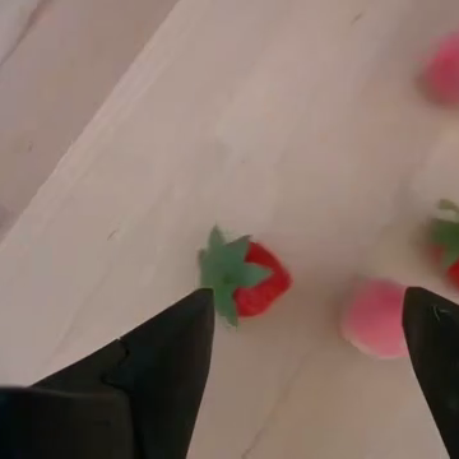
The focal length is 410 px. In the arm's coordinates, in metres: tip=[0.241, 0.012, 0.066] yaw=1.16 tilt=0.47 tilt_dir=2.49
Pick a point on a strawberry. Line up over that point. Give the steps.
Strawberry: at (246, 276)
Where the gripper would land: (268, 296)
Error right in the image ≈ -0.009 m
Error up in the image ≈ 0.009 m
Image right, in the arm's axes = (cos(yaw), sin(yaw)) = (cos(1.16), sin(1.16)) = (0.399, 0.917)
Image up, in the arm's axes = (-sin(yaw), cos(yaw)) = (-0.917, 0.399)
Move = error right × image right + error up × image up = -0.009 × (0.399, 0.917) + 0.009 × (-0.917, 0.399) = (-0.012, -0.005) m
New position = tip + move = (0.241, 0.012) + (-0.012, -0.005) = (0.229, 0.007) m
Length of the move = √((-0.012)² + (-0.005)²) = 0.013 m
Lined up before the move (within 0.02 m)? 0.013 < 0.02, so yes
